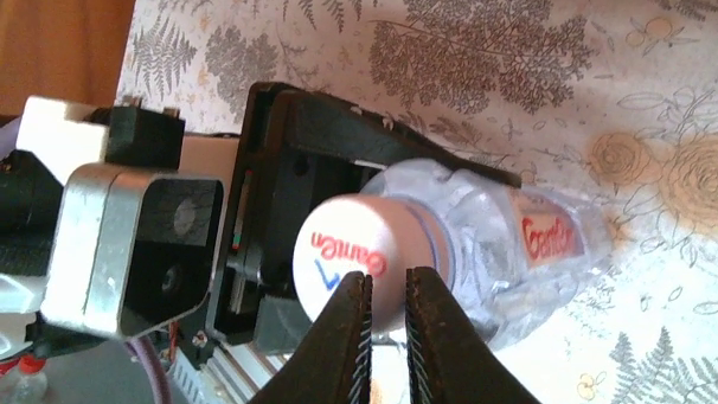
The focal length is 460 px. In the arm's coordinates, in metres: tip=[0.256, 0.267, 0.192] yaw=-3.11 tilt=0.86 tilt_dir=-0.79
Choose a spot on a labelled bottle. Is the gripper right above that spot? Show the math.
Labelled bottle: at (514, 254)
Spot straight below the gripper: (390, 291)
Gap right in the image ≈ 0.013 m
Gap up in the image ≈ 0.005 m
Image right, in the arm's axes = (cos(yaw), sin(yaw)) = (cos(-3.11), sin(-3.11)) = (-1.000, -0.032)
Image up, in the arm's axes = (-sin(yaw), cos(yaw)) = (0.032, -1.000)
Move = gap right × image right + gap up × image up = 0.013 × (-1.000, -0.032) + 0.005 × (0.032, -1.000) = (-0.013, -0.005) m
New position = tip + move = (0.256, 0.267) + (-0.013, -0.005) = (0.243, 0.262) m
Distance to move = √((-0.013)² + (-0.005)²) = 0.014 m
Lined up (within 0.02 m)? 0.014 < 0.02, so yes
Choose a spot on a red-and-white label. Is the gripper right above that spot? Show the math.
Red-and-white label: at (333, 248)
Spot straight below the gripper: (390, 291)
Gap right in the image ≈ -0.013 m
Gap up in the image ≈ 0.008 m
Image right, in the arm's axes = (cos(yaw), sin(yaw)) = (cos(-3.11), sin(-3.11)) = (-1.000, -0.032)
Image up, in the arm's axes = (-sin(yaw), cos(yaw)) = (0.032, -1.000)
Move = gap right × image right + gap up × image up = -0.013 × (-1.000, -0.032) + 0.008 × (0.032, -1.000) = (0.013, -0.008) m
New position = tip + move = (0.256, 0.267) + (0.013, -0.008) = (0.269, 0.259) m
Distance to move = √(0.013² + (-0.008)²) = 0.015 m
Lined up (within 0.02 m)? 0.015 < 0.02, so yes
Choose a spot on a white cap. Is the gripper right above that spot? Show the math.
White cap: at (377, 236)
Spot straight below the gripper: (390, 291)
Gap right in the image ≈ -0.003 m
Gap up in the image ≈ 0.011 m
Image right, in the arm's axes = (cos(yaw), sin(yaw)) = (cos(-3.11), sin(-3.11)) = (-1.000, -0.032)
Image up, in the arm's axes = (-sin(yaw), cos(yaw)) = (0.032, -1.000)
Move = gap right × image right + gap up × image up = -0.003 × (-1.000, -0.032) + 0.011 × (0.032, -1.000) = (0.003, -0.011) m
New position = tip + move = (0.256, 0.267) + (0.003, -0.011) = (0.259, 0.256) m
Distance to move = √(0.003² + (-0.011)²) = 0.011 m
Lined up (within 0.02 m)? 0.011 < 0.02, so yes
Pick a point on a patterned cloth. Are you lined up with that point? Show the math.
Patterned cloth: at (546, 7)
Spot straight below the gripper: (390, 291)
Gap right in the image ≈ -0.022 m (as if seen from straight overhead; perspective puts the point's pixel right of the landing spot)
Gap up in the image ≈ 0.122 m
Image right, in the arm's axes = (cos(yaw), sin(yaw)) = (cos(-3.11), sin(-3.11)) = (-1.000, -0.032)
Image up, in the arm's axes = (-sin(yaw), cos(yaw)) = (0.032, -1.000)
Move = gap right × image right + gap up × image up = -0.022 × (-1.000, -0.032) + 0.122 × (0.032, -1.000) = (0.026, -0.121) m
New position = tip + move = (0.256, 0.267) + (0.026, -0.121) = (0.282, 0.146) m
Distance to move = √(0.026² + (-0.121)²) = 0.124 m
Lined up (within 0.02 m)? 0.124 ≥ 0.02, so no
